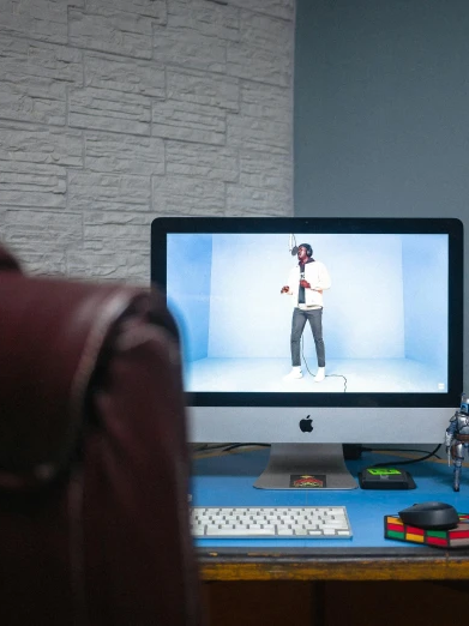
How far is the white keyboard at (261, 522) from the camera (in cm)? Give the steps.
Endpoints: (191, 522), (349, 522)
Physical size ~ 23.2 cm
Size in the image = 349 - 191 = 158 px
Focal length ~ 780 px
Depth = focal length * physical size / size in the image = 780 * 23.2 / 158 = 114.5 cm
